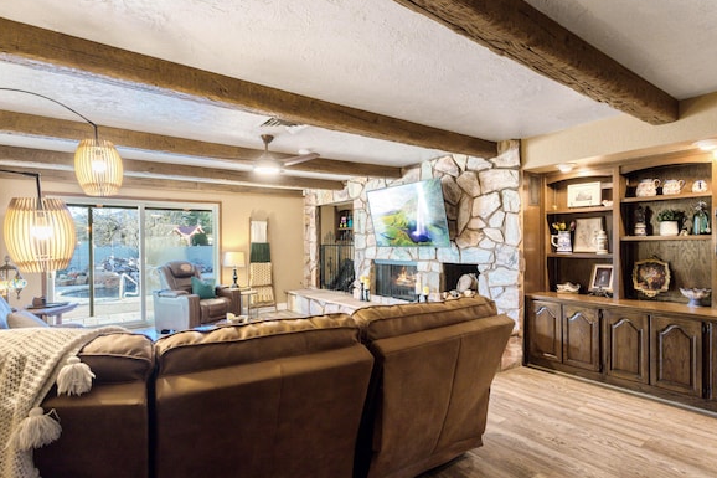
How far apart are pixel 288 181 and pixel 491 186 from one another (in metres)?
3.40

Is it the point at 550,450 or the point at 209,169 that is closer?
the point at 550,450

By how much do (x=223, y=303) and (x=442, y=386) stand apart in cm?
458

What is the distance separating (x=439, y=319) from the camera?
213cm

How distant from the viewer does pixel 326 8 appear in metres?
1.83

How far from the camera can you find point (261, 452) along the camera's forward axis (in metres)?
1.52

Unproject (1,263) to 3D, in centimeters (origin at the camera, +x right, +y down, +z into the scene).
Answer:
(-501, 35, 570)

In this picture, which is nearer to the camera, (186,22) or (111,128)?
(186,22)

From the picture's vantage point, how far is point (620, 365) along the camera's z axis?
349 cm

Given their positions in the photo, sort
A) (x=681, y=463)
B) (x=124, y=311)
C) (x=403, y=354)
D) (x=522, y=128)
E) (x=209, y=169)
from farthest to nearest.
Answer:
(x=124, y=311), (x=209, y=169), (x=522, y=128), (x=681, y=463), (x=403, y=354)

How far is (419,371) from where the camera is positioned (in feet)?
6.33

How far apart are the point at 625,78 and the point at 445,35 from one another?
1.25m

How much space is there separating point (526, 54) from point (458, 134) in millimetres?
2081

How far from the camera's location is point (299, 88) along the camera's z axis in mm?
2813

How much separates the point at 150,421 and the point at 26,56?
1.86 metres

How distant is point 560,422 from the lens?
291 cm

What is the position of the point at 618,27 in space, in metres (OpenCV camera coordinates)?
(1.33, -1.07, 2.00)

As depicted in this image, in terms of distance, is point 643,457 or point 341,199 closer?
point 643,457

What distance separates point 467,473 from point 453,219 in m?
3.00

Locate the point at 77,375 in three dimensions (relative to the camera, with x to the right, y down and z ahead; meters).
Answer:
(-0.87, 0.43, 1.25)

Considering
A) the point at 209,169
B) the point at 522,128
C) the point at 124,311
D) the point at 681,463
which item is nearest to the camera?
the point at 681,463

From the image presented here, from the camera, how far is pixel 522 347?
4.23m

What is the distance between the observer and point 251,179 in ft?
20.1
